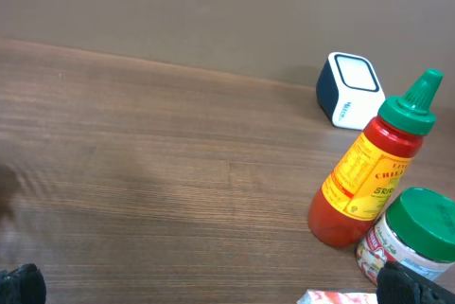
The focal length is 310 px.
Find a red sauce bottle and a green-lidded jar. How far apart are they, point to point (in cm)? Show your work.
Red sauce bottle: at (355, 192), depth ≈ 27.4 cm
Green-lidded jar: at (424, 233), depth ≈ 24.2 cm
Offset in the image plane ≈ 5.1 cm
Depth offset = 27.4 - 24.2 = 3.2 cm
Distance = sqrt(offset in the image plane^2 + depth offset^2) = sqrt(5.1^2 + 3.2^2) = 6.0 cm
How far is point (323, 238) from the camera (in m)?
0.32
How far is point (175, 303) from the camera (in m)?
0.25
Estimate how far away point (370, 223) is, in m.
0.29
